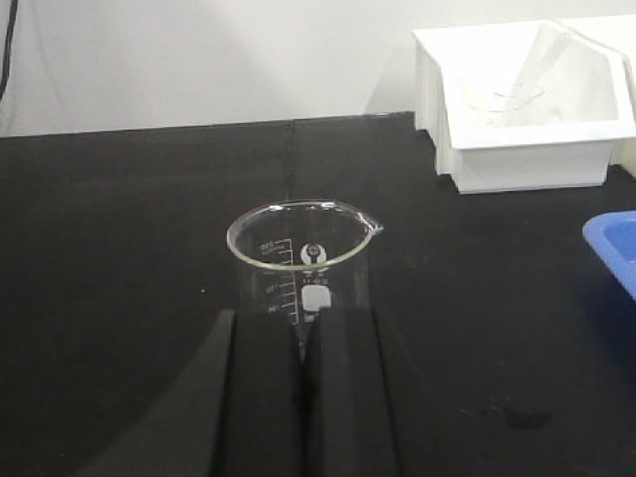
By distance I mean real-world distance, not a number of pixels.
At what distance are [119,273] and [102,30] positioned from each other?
40.1cm

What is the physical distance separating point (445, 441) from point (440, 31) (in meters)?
0.702

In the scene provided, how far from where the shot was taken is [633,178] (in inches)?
23.76

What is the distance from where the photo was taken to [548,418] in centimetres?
35.2

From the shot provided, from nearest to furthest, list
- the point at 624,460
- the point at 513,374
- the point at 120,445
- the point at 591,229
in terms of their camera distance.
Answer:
the point at 120,445
the point at 624,460
the point at 513,374
the point at 591,229

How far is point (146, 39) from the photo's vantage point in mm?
782

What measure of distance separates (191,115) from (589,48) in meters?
0.469

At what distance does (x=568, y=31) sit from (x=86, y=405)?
57.2cm

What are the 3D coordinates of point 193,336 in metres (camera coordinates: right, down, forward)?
(-0.081, 0.063, 0.431)

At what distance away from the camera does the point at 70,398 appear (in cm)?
38.4

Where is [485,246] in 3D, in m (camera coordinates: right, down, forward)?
(0.129, 0.006, 0.513)

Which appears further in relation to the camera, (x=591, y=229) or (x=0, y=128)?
(x=0, y=128)

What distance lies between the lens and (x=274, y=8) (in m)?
0.768

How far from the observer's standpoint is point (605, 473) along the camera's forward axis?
0.319 metres

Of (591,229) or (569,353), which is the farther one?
(591,229)

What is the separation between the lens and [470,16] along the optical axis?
2.550 ft

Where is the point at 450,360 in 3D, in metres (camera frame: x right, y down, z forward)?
(0.078, 0.071, 0.396)

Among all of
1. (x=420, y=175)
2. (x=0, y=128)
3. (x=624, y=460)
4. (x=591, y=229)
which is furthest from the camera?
(x=0, y=128)

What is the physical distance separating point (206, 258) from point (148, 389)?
0.150m

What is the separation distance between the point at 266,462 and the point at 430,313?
1.196ft

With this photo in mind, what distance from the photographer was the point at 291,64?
31.49 inches

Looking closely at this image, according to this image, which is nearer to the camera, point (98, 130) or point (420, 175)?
point (420, 175)

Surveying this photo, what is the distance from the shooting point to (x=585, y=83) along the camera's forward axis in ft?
1.982
